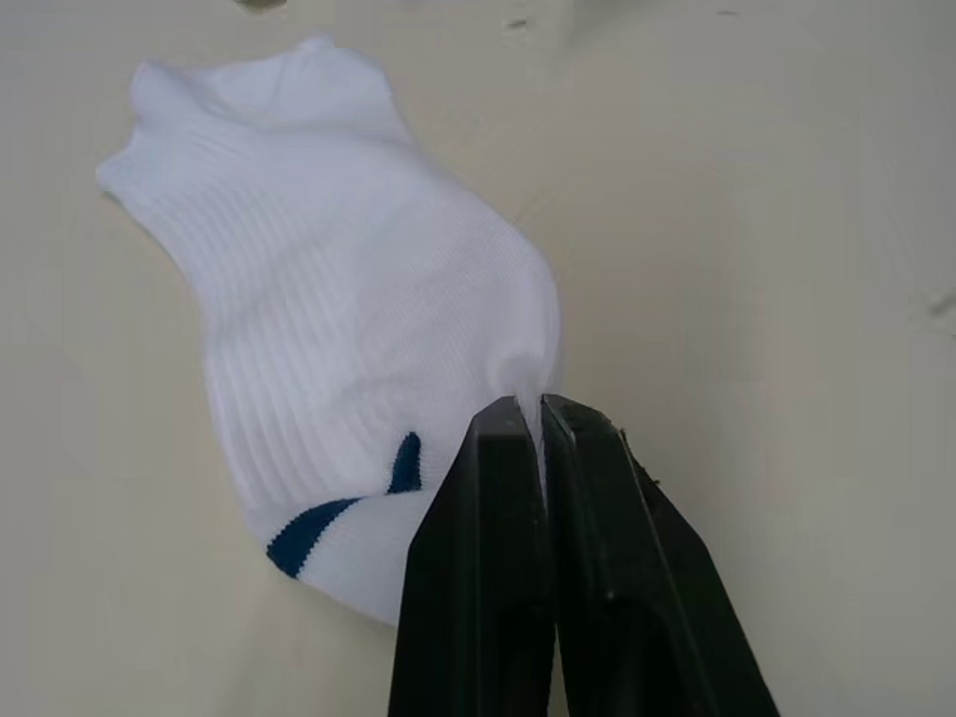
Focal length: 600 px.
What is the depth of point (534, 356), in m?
0.109
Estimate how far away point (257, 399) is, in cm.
13.3
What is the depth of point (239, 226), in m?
0.168
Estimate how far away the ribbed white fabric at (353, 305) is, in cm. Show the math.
Physical size ≈ 8.1 cm
Edges: (204, 371), (517, 234)
Apparent size = sqrt((517 - 204)^2 + (371 - 234)^2) = 342 px
Distance from the camera = focal length * physical size / apparent size = 600 * 8.1 / 342 = 14.2 cm
